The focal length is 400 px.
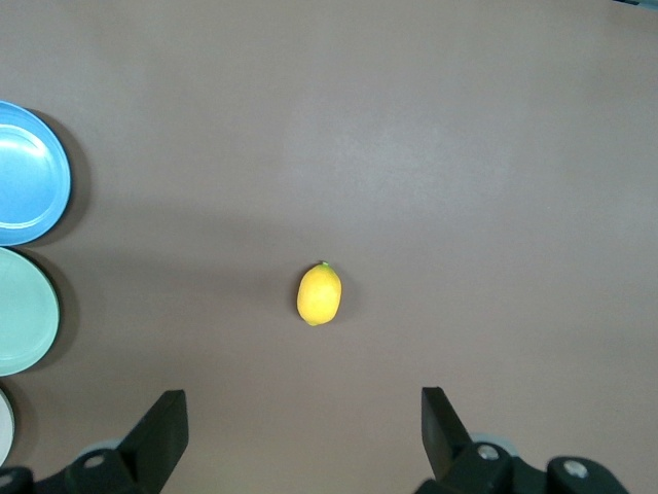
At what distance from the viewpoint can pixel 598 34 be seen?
1.863ft

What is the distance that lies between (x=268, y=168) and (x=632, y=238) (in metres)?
0.57

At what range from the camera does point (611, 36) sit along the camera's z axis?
22.39 inches

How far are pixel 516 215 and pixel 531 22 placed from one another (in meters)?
0.28

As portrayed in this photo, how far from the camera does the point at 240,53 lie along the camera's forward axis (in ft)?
1.81

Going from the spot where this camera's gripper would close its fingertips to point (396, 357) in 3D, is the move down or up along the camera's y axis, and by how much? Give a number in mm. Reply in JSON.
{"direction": "down", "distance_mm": 113}

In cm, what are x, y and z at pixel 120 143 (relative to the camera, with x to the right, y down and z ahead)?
(-30.1, -15.0, 56.5)

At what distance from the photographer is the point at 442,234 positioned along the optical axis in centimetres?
60.3

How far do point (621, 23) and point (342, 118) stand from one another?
16.62 inches

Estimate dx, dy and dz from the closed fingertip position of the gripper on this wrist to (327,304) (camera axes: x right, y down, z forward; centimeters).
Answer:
(0.5, 1.7, 39.1)

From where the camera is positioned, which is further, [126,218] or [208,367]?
[208,367]

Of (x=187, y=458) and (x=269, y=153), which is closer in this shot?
(x=269, y=153)

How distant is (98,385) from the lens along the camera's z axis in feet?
2.02

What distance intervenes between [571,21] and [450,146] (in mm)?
243

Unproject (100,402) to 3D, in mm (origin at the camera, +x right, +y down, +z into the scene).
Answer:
(-365, 243, 622)

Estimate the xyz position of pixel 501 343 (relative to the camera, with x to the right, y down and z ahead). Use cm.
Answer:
(27.1, 15.1, 63.4)

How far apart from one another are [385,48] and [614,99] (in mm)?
349

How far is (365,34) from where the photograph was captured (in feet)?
1.82

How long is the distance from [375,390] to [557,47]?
1.907ft

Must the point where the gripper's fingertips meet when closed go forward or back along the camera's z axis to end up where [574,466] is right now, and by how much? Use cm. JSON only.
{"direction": "back", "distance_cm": 6.8}

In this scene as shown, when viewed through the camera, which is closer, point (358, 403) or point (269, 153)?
point (269, 153)

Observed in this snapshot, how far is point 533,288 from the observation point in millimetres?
622

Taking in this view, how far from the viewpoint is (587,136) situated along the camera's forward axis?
1.934ft

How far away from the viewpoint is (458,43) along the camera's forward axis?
563 millimetres

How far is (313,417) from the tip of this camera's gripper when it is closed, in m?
0.52
